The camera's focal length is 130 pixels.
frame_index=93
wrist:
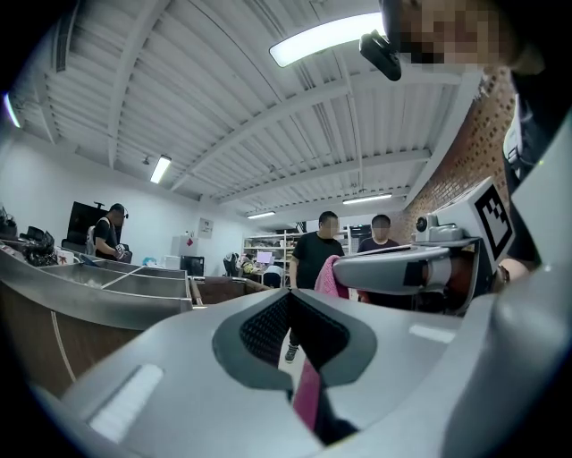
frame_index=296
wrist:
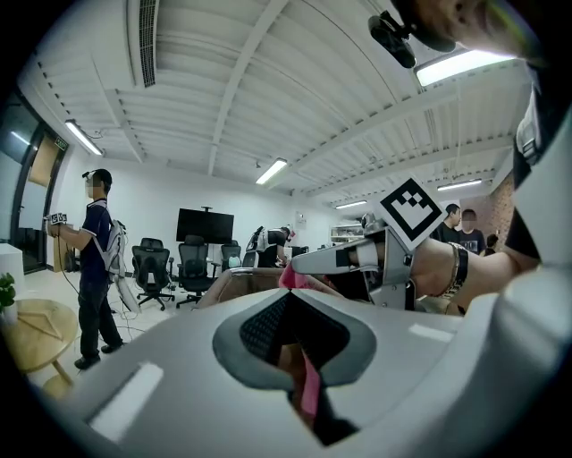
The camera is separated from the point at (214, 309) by 68 mm.
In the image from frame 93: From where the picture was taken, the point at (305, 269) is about 1155 mm away.
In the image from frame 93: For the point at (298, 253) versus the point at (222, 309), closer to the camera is the point at (222, 309).
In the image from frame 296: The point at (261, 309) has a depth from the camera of 70 mm.
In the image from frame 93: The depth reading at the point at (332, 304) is 75 mm.
